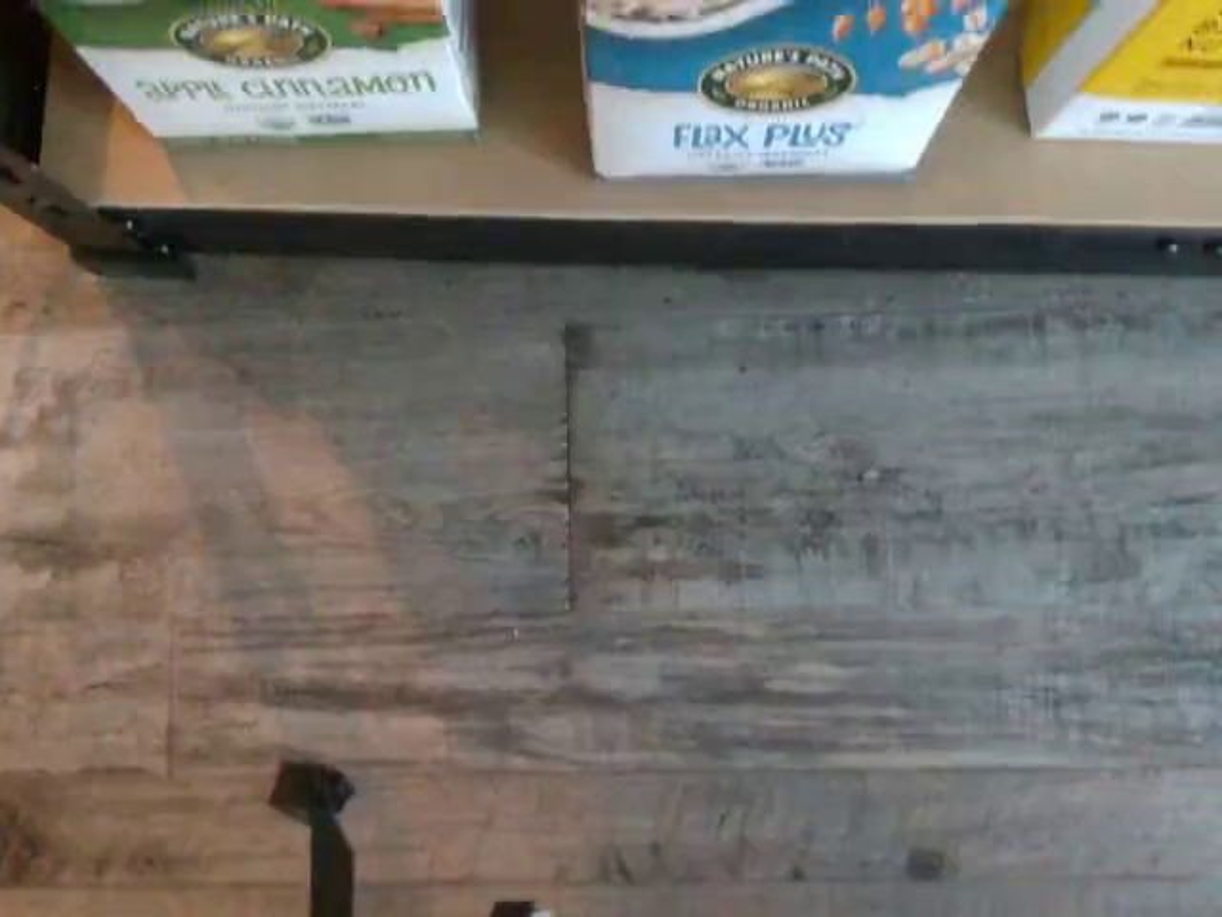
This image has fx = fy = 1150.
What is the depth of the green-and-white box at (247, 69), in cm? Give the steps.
Actual span ≈ 12.7 cm
Edge pixels: (94, 69), (472, 69)
Span in the image = 472 - 94 = 378 px
Depth = focal length · actual span / span in the image = 1150 · 12.7 / 378 = 38.6 cm
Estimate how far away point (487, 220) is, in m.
0.46
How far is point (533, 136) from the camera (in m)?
0.46
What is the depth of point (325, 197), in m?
0.46
